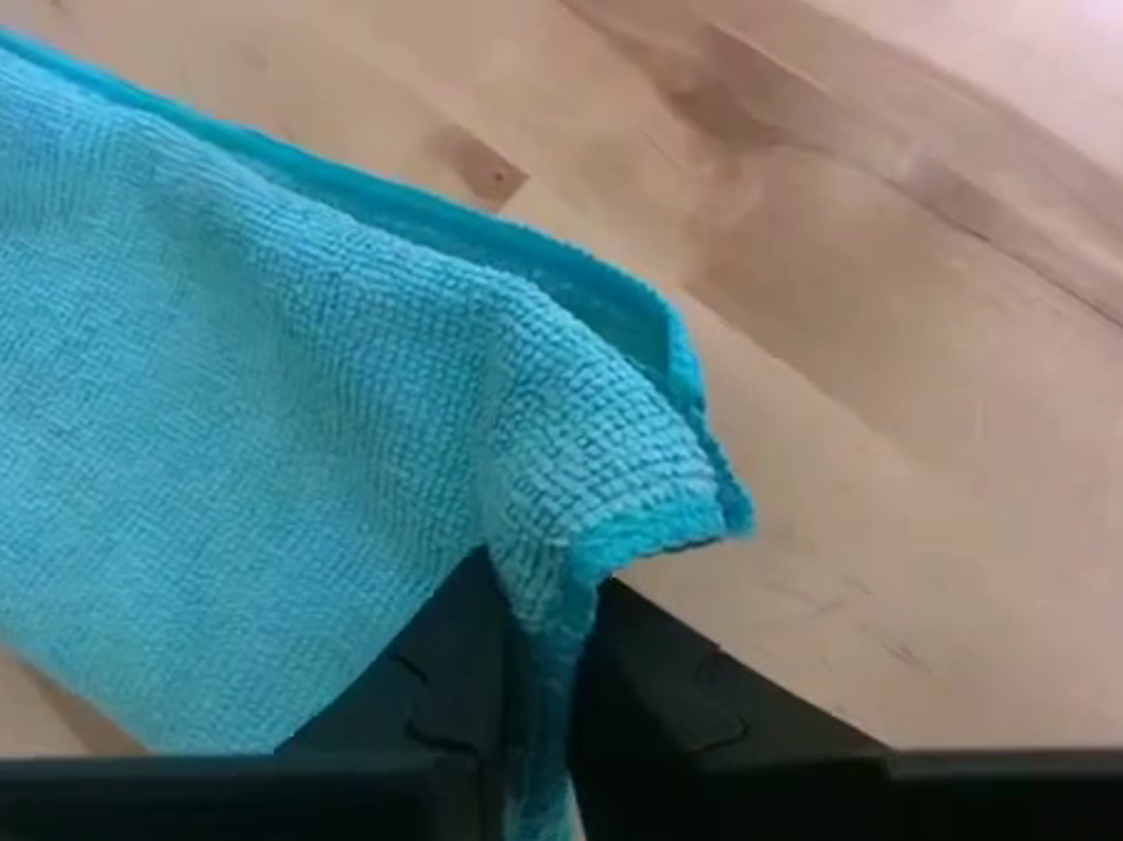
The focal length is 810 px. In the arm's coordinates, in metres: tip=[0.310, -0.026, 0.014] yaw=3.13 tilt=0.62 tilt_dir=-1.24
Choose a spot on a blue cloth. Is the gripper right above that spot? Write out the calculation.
Blue cloth: pixel (200, 381)
Going straight down, the gripper lands at: (569, 589)
Offset right in the picture ≈ -0.060 m
Offset up in the picture ≈ 0.035 m
Picture right, in the arm's axes = (cos(yaw), sin(yaw)) = (cos(3.13), sin(3.13)) = (-1.000, 0.012)
Picture up, in the arm's axes = (-sin(yaw), cos(yaw)) = (-0.012, -1.000)
Move = offset right × picture right + offset up × picture up = -0.060 × (-1.000, 0.012) + 0.035 × (-0.012, -1.000) = (0.060, -0.036) m
Goal = tip + move = (0.310, -0.026) + (0.060, -0.036) = (0.370, -0.062) m
Length of the move = √(0.060² + (-0.036)²) = 0.070 m
Lined up (within 0.02 m)? 0.070 ≥ 0.02, so no
